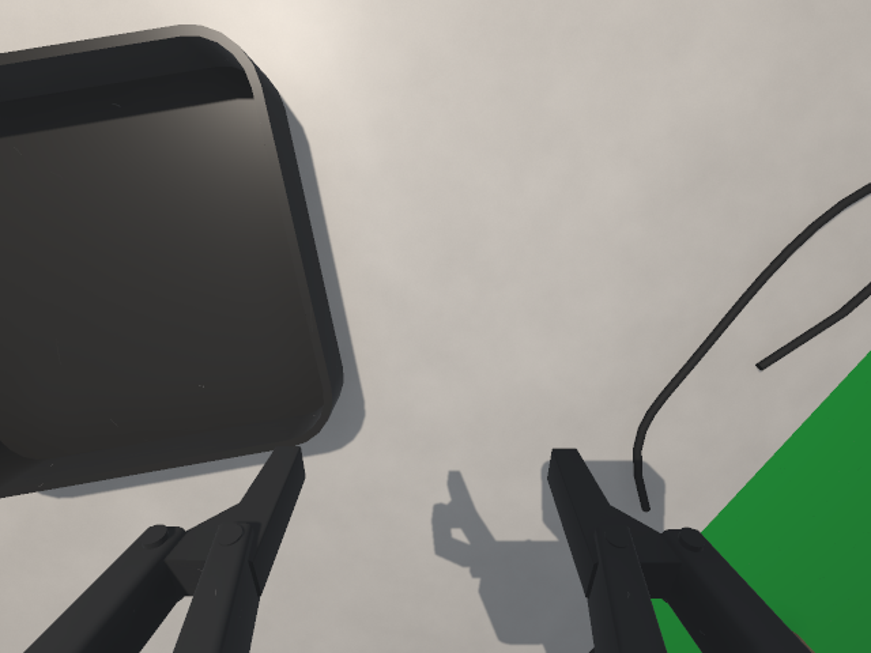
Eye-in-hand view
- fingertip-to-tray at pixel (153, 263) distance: 22 cm.
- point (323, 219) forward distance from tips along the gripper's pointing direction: 16 cm.
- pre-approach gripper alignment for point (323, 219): Left by 6 cm, up by 3 cm.
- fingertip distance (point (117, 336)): 23 cm.
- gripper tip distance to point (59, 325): 26 cm.
